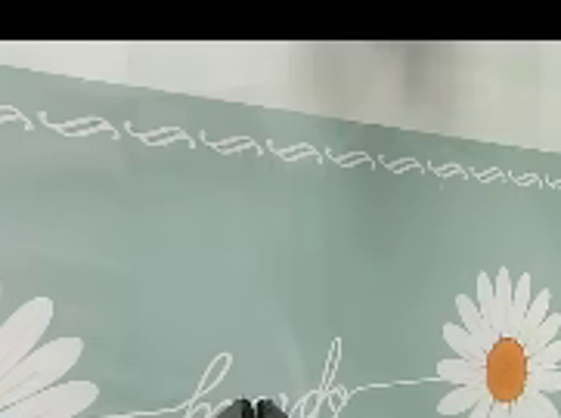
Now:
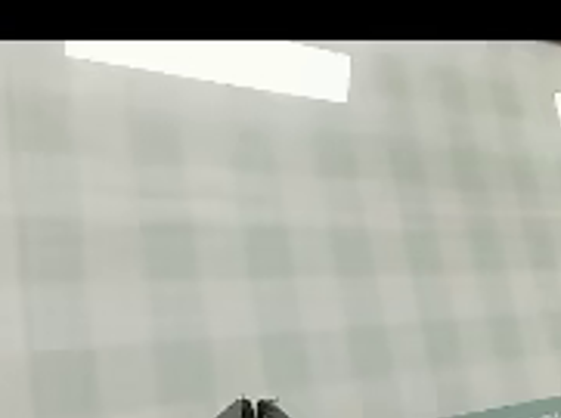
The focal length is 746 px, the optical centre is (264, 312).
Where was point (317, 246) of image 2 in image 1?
out of view
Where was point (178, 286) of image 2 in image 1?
out of view
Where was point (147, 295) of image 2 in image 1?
out of view
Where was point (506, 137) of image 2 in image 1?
out of view
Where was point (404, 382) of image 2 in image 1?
[532, 103]
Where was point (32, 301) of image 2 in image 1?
out of view
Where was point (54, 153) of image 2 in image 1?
out of view
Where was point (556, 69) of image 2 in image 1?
out of view
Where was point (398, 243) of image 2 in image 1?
out of view
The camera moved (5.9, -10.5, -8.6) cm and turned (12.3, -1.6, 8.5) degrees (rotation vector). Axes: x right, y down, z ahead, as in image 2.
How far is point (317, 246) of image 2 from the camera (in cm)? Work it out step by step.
Match in image 1: out of view, so can't triangulate
Depth ~ 53.7 cm
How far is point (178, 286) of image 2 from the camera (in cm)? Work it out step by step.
Match in image 1: out of view, so can't triangulate
Depth ~ 46.9 cm
